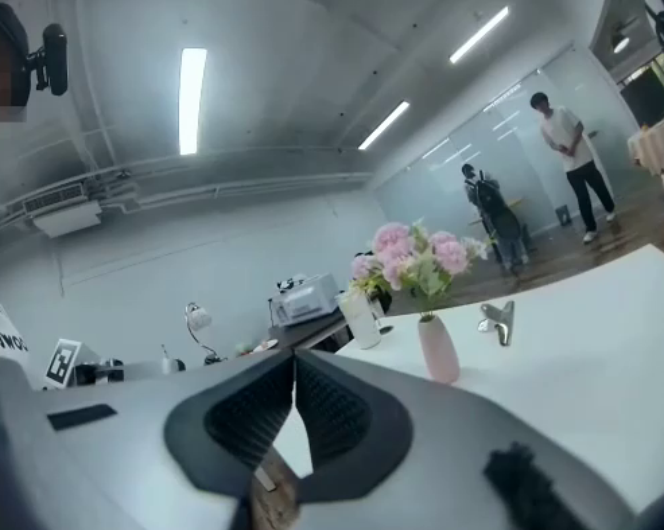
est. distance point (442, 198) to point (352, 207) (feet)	6.4
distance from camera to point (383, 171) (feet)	15.6
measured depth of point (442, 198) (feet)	12.9
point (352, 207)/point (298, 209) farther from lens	point (352, 207)
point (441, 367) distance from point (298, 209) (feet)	12.4
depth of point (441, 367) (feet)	1.1
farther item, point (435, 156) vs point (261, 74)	point (435, 156)
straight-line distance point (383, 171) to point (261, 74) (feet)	11.6
